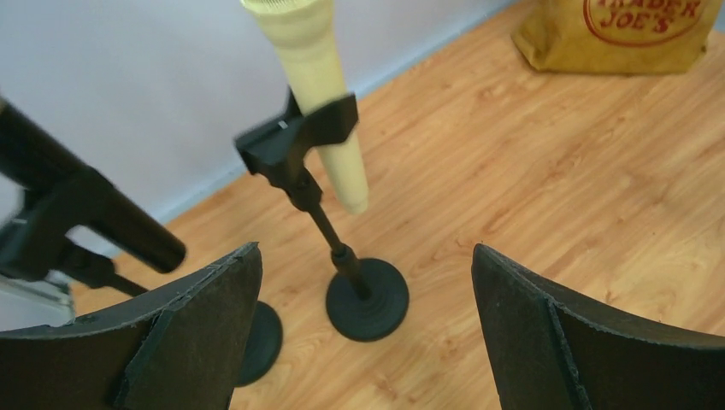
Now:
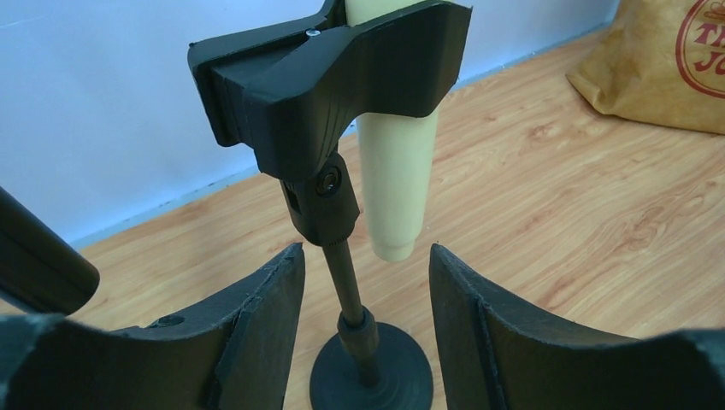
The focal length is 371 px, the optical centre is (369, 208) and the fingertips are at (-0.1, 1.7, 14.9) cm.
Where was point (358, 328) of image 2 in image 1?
[342, 256]
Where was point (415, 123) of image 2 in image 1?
[342, 144]
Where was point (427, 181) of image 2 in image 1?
[361, 168]
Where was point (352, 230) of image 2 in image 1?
[322, 202]
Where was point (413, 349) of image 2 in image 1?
[392, 272]
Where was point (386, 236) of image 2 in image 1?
[346, 200]
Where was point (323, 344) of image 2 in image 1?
[331, 278]
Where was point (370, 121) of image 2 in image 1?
[319, 148]
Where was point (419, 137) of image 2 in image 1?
[347, 150]
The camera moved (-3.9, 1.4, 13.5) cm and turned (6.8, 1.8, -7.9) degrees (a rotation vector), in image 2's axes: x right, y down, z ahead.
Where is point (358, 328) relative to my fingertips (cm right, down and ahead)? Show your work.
Match in image 1: (342, 256)
Lens distortion: small
Without the rotation = (342, 256) rotated by (-6.8, -1.8, 7.9) degrees = (320, 297)
Shift in x = 320 - 358 = -38 px
Pixels from centre = 320 - 369 = -49 px
Depth = (focal length × move right - pixels from centre × move ahead) / shift = (371 × (-3.9) - (-49) × 13.5) / (-38) = (-1446.9 - (-661.5)) / (-38) = -785.4 / (-38) = 20.7 cm
Right of the camera = (x - centre x) × depth / focal length = (358 - 369) × 20.7 / 371 = -0.6 cm
Down from the camera = (y - centre y) × depth / focal length = (328 - 208) × 20.7 / 371 = 6.7 cm
Offset = (right, down, depth) - fingertips = (-0.6, 6.7, 20.7) - (-0.1, 1.7, 14.9) = (-0.5, 5.0, 5.8) cm
Between the fingers? no
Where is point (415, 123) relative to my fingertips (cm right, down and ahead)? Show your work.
Match in image 1: (342, 144)
Lens distortion: small
Without the rotation = (342, 144) rotated by (-6.8, -1.8, 7.9) degrees = (337, 185)
Shift in x = 337 - 415 = -78 px
Pixels from centre = 337 - 369 = -32 px
Depth = (focal length × move right - pixels from centre × move ahead) / shift = (371 × (-3.9) - (-32) × 13.5) / (-78) = (-1446.9 - (-432)) / (-78) = -1014.9 / (-78) = 13.0 cm
Right of the camera = (x - centre x) × depth / focal length = (415 - 369) × 13.0 / 371 = 1.6 cm
Down from the camera = (y - centre y) × depth / focal length = (123 - 208) × 13.0 / 371 = -3.0 cm
Offset = (right, down, depth) - fingertips = (1.6, -3.0, 13.0) - (-0.1, 1.7, 14.9) = (1.7, -4.7, -1.9) cm
Between the fingers? no
